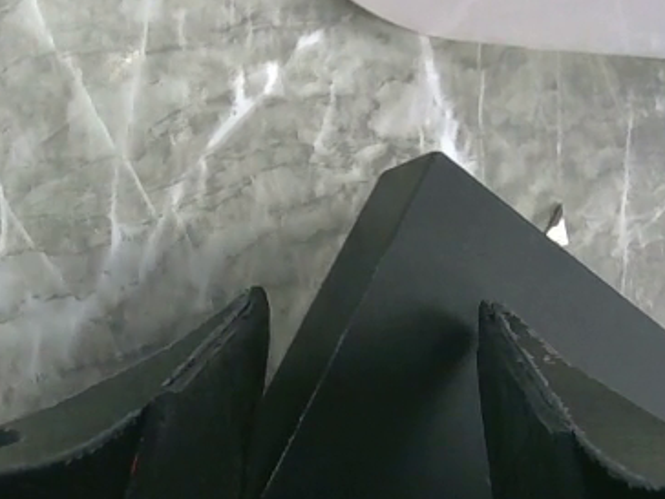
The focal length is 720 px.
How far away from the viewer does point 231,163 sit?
Roughly 160 mm from the viewpoint.
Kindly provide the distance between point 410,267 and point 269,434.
That's roughly 43 mm.
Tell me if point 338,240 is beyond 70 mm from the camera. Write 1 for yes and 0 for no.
1
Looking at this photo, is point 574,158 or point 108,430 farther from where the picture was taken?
Point 574,158 is deeper.
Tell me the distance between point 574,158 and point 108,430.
About 163 mm, straight-line.
